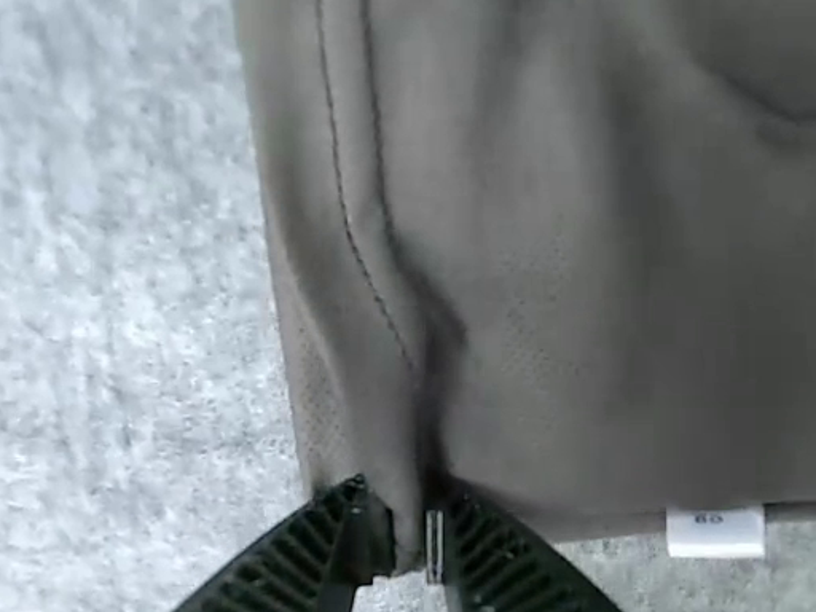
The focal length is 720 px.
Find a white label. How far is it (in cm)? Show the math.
Position in the image: (716, 531)
Opposite edges: (666, 533), (764, 533)
Span in the image = 764 - 666 = 98 px
Real span ≈ 1.8 cm
Distance = focal length * real span / span in the image = 720 * 1.8 / 98 = 13.2 cm
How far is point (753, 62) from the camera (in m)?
0.11
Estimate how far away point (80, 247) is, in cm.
12.3
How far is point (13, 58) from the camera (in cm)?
11.1
